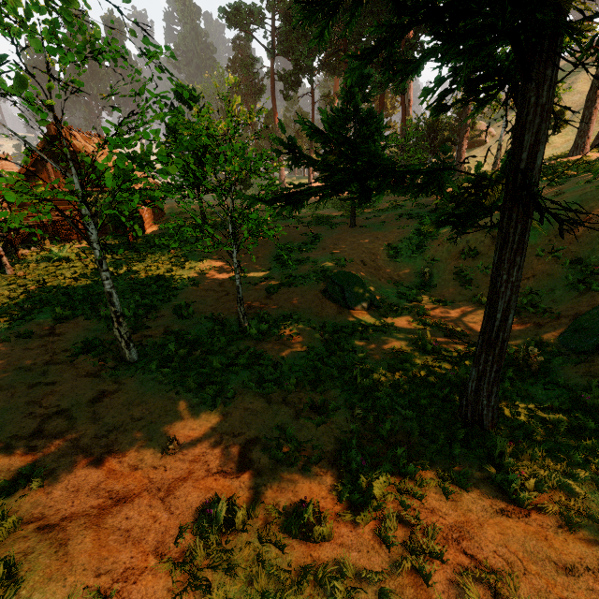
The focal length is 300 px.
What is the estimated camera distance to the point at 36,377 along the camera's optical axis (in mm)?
7496

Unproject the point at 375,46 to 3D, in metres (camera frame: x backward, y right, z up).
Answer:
(-3.53, 0.90, 2.99)

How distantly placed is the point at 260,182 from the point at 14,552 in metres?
64.1

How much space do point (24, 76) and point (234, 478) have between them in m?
7.55

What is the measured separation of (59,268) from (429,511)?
17730mm

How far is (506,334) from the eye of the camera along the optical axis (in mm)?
5137

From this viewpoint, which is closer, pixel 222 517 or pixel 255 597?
pixel 255 597

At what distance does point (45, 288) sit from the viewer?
12875 millimetres

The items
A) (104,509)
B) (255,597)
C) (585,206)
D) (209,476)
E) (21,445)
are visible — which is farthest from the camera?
(585,206)

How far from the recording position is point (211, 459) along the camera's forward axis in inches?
208

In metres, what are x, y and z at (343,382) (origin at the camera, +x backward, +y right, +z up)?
(-7.20, 1.05, -1.99)

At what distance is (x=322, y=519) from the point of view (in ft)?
13.4

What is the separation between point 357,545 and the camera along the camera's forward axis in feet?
12.9

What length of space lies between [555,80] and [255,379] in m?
7.29

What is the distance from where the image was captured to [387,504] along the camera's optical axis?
446cm

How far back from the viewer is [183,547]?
3861mm

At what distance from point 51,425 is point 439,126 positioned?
36577mm

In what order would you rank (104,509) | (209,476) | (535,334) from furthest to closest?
(535,334) > (209,476) > (104,509)

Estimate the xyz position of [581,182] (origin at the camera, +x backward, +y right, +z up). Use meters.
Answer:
(-11.48, 10.81, 4.50)

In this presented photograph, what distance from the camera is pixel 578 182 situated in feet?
39.6

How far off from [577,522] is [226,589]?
450 cm

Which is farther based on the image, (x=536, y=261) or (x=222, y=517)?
(x=536, y=261)

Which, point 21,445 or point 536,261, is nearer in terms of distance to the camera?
point 21,445
